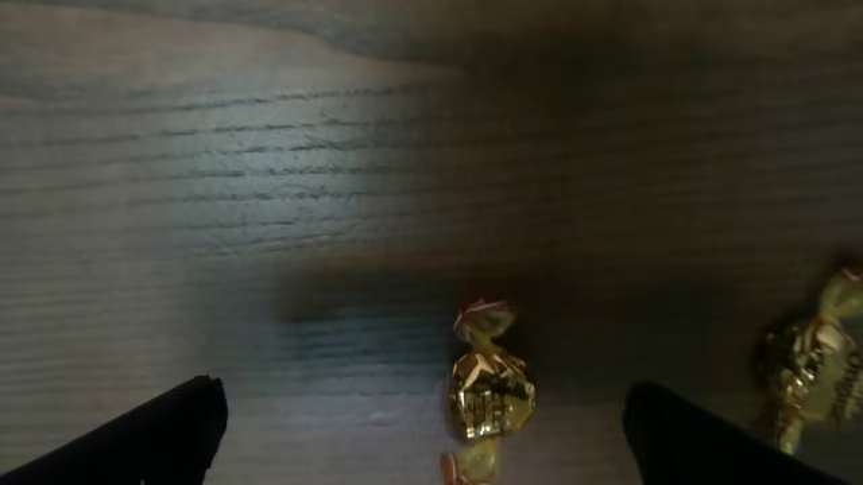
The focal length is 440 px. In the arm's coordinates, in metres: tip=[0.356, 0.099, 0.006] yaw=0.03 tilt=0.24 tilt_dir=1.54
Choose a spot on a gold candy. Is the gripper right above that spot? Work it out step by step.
Gold candy: at (488, 384)
Spot straight below the gripper: (430, 340)
Offset right in the image ≈ 0.015 m
Offset up in the image ≈ -0.005 m
Image right, in the arm's axes = (cos(yaw), sin(yaw)) = (cos(0.03), sin(0.03)) = (1.000, 0.030)
Image up, in the arm's axes = (-sin(yaw), cos(yaw)) = (-0.030, 1.000)
Move = offset right × image right + offset up × image up = 0.015 × (1.000, 0.030) + (-0.005) × (-0.030, 1.000) = (0.015, -0.005) m
New position = tip + move = (0.356, 0.099) + (0.015, -0.005) = (0.371, 0.094) m
Distance to move = √(0.015² + (-0.005)²) = 0.016 m
Lined up (within 0.02 m)? 0.016 < 0.02, so yes
